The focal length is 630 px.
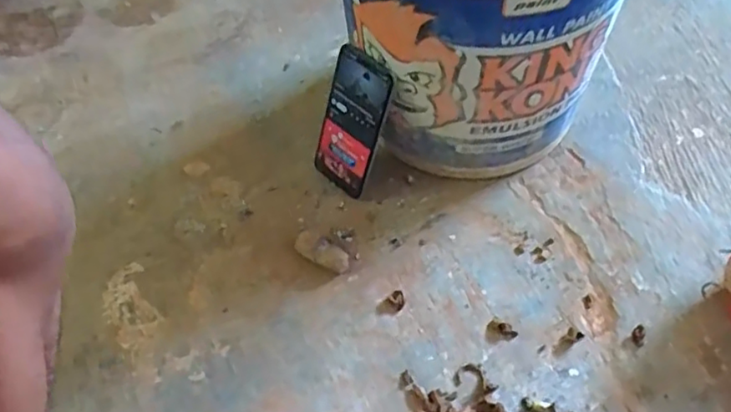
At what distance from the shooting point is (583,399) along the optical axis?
1.913 ft

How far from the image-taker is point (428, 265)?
65.4cm

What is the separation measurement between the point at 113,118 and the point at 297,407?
0.430m

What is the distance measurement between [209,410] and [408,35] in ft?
1.277

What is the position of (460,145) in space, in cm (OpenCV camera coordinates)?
(10.0, -6.3, 65.7)

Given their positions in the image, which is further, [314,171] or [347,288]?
[314,171]

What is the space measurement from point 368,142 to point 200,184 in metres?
0.210

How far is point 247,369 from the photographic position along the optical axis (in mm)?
602

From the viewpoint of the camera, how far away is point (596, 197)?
27.18 inches

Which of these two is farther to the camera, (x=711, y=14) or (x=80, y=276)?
(x=711, y=14)

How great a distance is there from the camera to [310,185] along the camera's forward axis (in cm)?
70.4

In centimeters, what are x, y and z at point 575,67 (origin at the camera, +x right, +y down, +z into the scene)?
(19.6, -13.0, 58.8)

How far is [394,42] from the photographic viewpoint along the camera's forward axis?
574mm

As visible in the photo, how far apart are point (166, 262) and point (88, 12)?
430 mm

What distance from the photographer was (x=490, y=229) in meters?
0.674

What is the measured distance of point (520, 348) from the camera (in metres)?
0.606

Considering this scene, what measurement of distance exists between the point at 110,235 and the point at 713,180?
66.7 cm

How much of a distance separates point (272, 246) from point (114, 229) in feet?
0.604

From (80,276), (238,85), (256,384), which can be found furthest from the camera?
(238,85)

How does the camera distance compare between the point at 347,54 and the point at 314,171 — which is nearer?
the point at 347,54

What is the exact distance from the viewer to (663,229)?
664 mm

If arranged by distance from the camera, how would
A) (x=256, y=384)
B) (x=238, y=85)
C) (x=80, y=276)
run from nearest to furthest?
(x=256, y=384), (x=80, y=276), (x=238, y=85)

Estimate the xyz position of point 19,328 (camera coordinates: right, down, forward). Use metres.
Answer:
(-0.148, 0.052, 0.266)
